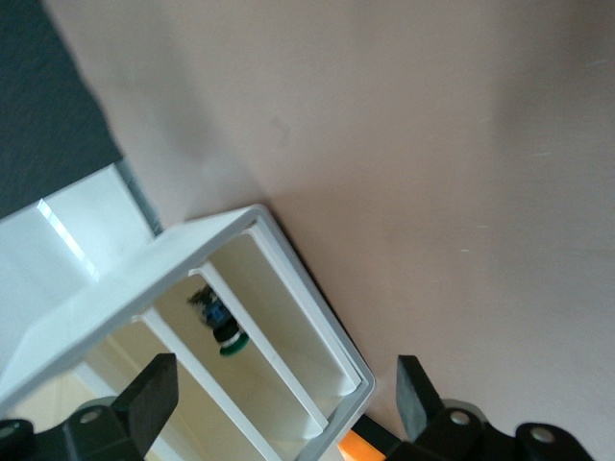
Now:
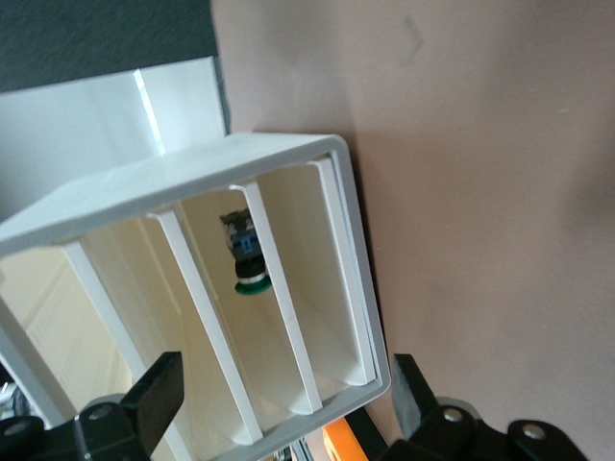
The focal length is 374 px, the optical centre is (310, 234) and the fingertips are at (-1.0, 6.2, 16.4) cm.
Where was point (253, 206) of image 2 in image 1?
[213, 280]
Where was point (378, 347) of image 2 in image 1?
[353, 355]
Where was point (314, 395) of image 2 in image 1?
[318, 414]
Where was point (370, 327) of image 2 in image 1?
[341, 342]
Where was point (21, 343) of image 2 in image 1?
out of view
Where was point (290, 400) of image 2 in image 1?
[301, 430]
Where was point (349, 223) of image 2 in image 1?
[292, 267]
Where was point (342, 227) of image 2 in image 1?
[288, 272]
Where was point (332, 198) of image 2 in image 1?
[271, 252]
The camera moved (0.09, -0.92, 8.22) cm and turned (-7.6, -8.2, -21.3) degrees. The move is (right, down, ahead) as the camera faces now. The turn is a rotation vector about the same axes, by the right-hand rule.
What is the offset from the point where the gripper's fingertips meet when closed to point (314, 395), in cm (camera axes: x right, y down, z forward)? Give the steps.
In image 1: (318, 414)
Lens distortion: small
With the camera's turn undone = (318, 414) rotated by (7.6, 8.2, 21.3) degrees = (315, 358)
Shift in y = 358 − 395 = -37 px
Pixels from centre = 358 − 234 = 124 px
Depth = (focal length × move down − pixels from centre × move ahead) ÷ shift = (374 × (-0.92) − 124 × 8.22) ÷ (-37) = (-344.08 − 1019.28) ÷ (-37) = -1363.36 ÷ (-37) = 36.8 cm
Right of the camera = (x − centre x) × depth ÷ focal length = (314 − 310) × 36.8 ÷ 374 = 0.4 cm
Down from the camera = (y − centre y) × depth ÷ focal length = (395 − 234) × 36.8 ÷ 374 = 15.8 cm
From the fingertips = (right, down, depth) − fingertips = (0.4, 15.8, 36.8) − (-1.0, 6.2, 16.4) = (1.4, 9.6, 20.4) cm
If I closed now, would that point be between the fingertips? no
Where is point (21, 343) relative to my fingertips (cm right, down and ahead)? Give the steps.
In image 1: out of view, so can't triangulate
Depth by eye ≈ 27.4 cm
Right of the camera ≈ -21.4 cm
Down from the camera ≈ 8.1 cm
From the fingertips = (right, down, depth) − fingertips = (-21.4, 8.1, 27.4) − (-1.0, 6.2, 16.4) = (-20.4, 1.9, 11.0) cm
If I closed now, would that point be between the fingertips? no
